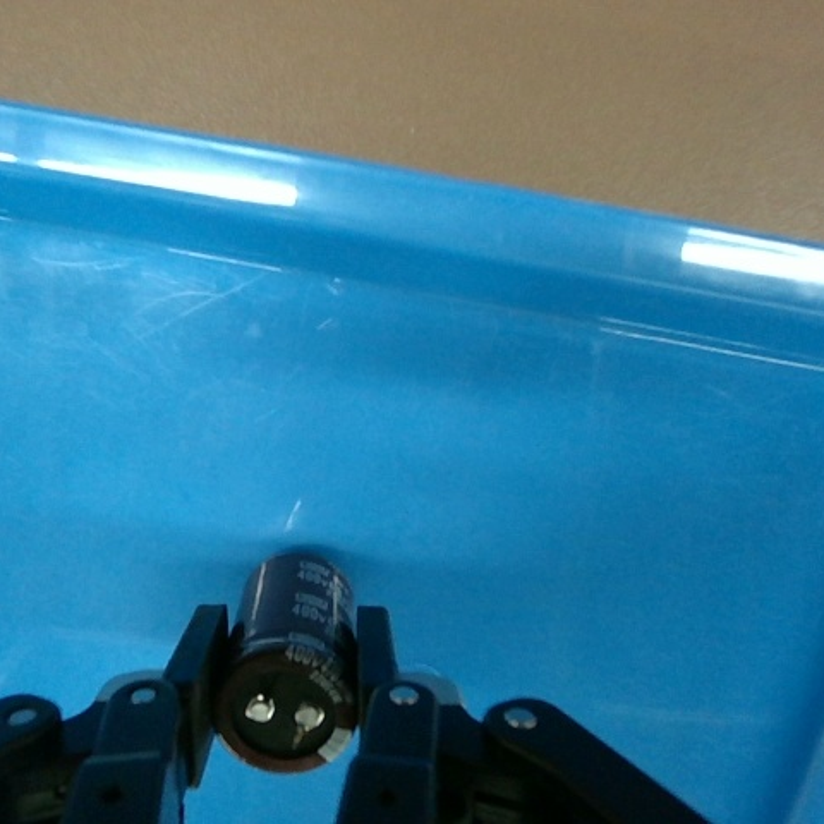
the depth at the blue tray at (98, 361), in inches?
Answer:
The camera is 6.9 in from the blue tray at (98, 361).
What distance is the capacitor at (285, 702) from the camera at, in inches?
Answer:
5.3 in, roughly.
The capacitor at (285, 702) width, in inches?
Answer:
The capacitor at (285, 702): about 1.0 in.
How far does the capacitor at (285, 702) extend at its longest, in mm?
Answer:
It's about 52 mm long.
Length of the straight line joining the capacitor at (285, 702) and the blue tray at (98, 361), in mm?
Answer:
It's about 99 mm.
